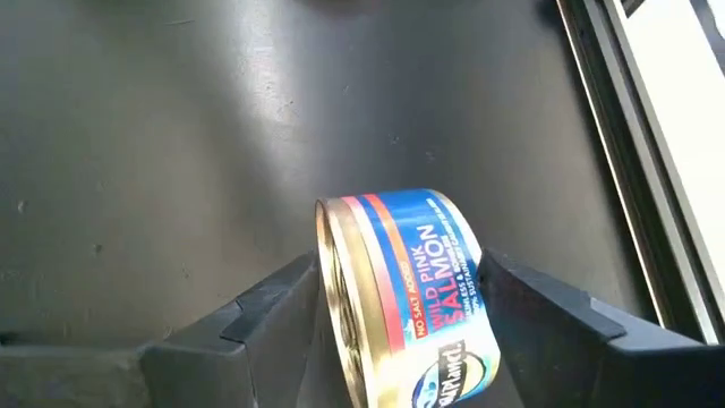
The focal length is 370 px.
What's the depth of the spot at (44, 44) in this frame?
20.5 cm
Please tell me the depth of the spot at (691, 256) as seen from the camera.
18.9 cm
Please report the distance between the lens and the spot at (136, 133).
19.5 cm
